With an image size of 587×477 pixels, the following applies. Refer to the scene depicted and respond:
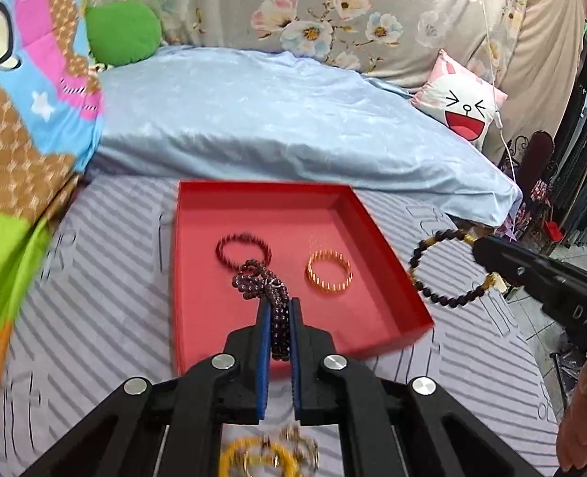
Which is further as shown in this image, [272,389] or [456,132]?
[456,132]

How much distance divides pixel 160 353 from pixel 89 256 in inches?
5.89

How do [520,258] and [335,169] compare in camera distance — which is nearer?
[520,258]

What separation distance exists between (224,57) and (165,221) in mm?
867

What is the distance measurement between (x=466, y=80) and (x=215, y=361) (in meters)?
1.37

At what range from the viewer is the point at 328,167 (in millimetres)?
546

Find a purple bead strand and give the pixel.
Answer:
[262,283]

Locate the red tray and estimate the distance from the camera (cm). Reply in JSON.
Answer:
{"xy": [203, 302], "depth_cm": 27.6}

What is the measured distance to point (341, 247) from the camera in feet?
1.25

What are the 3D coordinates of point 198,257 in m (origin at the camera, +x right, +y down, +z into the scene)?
(-0.108, 0.022, 0.313)

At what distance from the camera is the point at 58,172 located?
11.64 inches

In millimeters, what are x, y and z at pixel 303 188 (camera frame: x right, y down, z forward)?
(14, -68, 392)

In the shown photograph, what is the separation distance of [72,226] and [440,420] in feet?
1.33

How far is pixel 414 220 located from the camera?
18.75 inches

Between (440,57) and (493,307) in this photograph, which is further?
(440,57)

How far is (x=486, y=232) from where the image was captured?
73.3cm

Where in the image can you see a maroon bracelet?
[243,248]

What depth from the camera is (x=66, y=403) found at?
0.16 metres

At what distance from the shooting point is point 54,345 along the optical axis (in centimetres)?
18.9

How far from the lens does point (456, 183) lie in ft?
2.09
